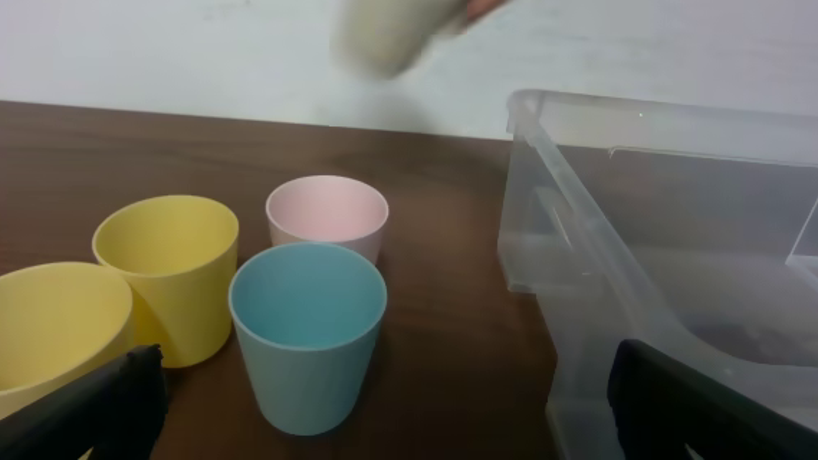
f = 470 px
Operator: If this picture were projected onto a translucent screen, which side would the container near [667, 227] be on for someone watching from behind it: left or right?
Robot: Left.
Operator: Suppose the planner mirrors the frame horizontally. Which side, right or left, holds the yellow cup near [166, 242]?
Robot: Right.
Operator: Suppose the image is rotated 180 degrees. Which of the blue cup near [309, 293] or the pink cup near [325, 209] would end up nearer the top edge?
Robot: The blue cup.
Operator: Turn the image upside down: which of the blue cup near [309, 293] or the pink cup near [325, 209] would now appear higher?
Robot: The blue cup.
Operator: Which piece, right or left, would the yellow cup near [166, 242] land in if the picture were sliced top to bottom at a point between the yellow cup near [166, 242] and the pink cup near [325, 209]?
Robot: Left.
